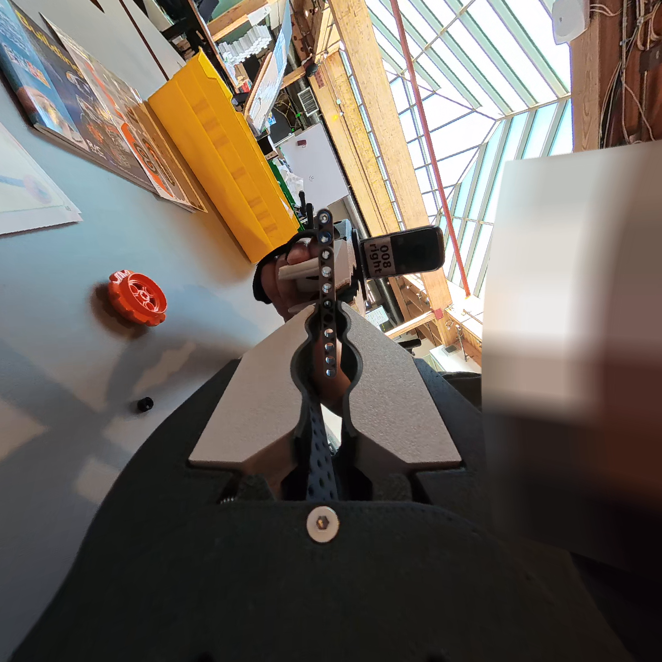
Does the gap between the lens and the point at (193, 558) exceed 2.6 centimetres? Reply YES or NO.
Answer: YES
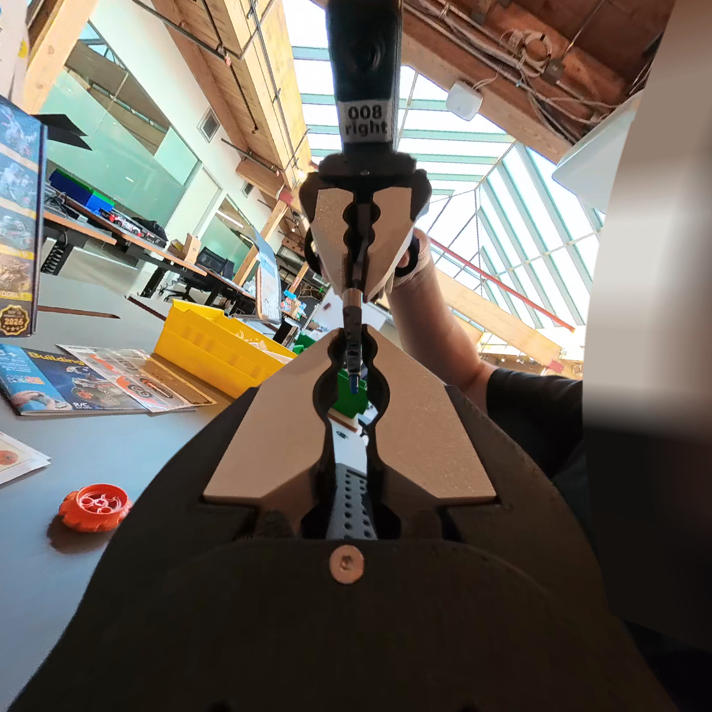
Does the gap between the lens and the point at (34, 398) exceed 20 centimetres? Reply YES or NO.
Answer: YES
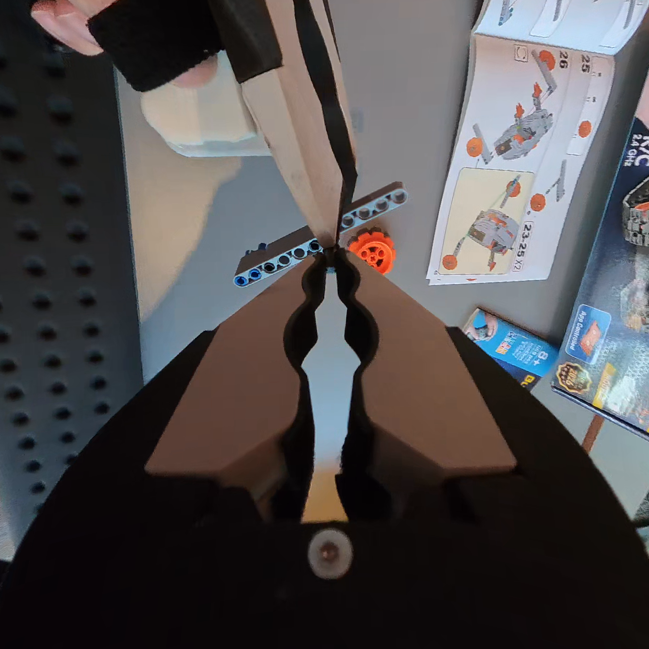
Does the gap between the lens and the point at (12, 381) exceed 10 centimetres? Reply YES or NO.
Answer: YES
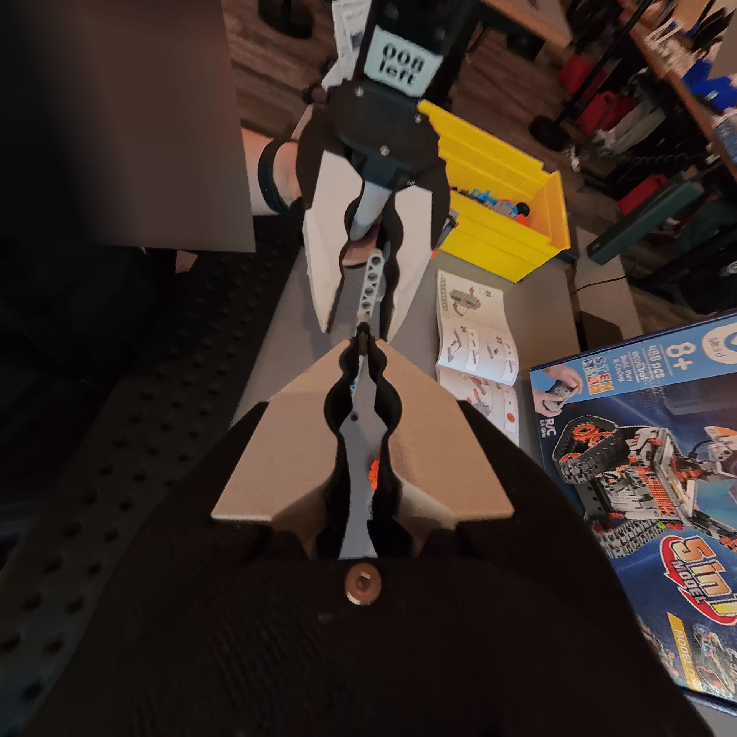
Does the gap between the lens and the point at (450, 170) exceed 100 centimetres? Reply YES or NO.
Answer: NO
